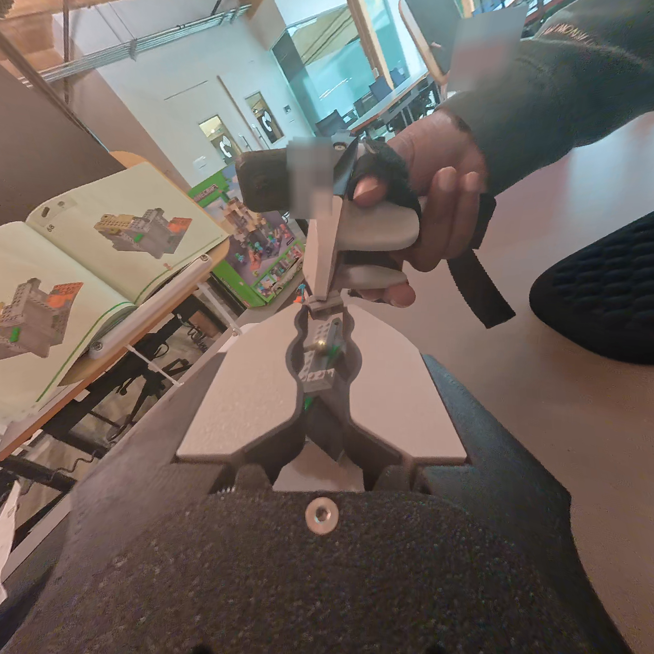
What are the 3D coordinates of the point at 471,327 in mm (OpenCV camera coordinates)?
(148, 0, 280)

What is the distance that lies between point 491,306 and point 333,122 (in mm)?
4192

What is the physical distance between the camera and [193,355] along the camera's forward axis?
8.910 ft

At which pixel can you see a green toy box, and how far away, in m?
(258,262), 0.615 m

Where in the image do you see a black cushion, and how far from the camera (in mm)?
[601,300], 210 mm

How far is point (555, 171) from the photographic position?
15.95 inches

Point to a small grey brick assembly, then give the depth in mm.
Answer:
[318, 357], 221 mm

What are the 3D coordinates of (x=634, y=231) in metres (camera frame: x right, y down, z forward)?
(0.267, -0.083, 0.238)

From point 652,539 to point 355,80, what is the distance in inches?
261.31

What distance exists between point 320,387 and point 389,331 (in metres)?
0.102

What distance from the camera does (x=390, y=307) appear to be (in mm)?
378

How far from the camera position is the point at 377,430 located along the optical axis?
6.9 cm

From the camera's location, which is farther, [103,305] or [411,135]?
[103,305]

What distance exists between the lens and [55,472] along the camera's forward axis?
1452mm

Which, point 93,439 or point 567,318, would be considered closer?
point 567,318

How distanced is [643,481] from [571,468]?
2.9 cm

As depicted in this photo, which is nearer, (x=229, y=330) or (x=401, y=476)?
(x=401, y=476)

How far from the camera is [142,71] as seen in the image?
377.0 centimetres

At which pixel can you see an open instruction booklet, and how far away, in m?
(106, 247), 0.385 m

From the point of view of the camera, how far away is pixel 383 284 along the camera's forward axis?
165 millimetres

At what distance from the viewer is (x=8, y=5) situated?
112.7 centimetres

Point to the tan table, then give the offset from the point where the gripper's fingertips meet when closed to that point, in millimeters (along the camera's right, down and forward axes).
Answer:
(530, 424), offset (145, 78, 50)
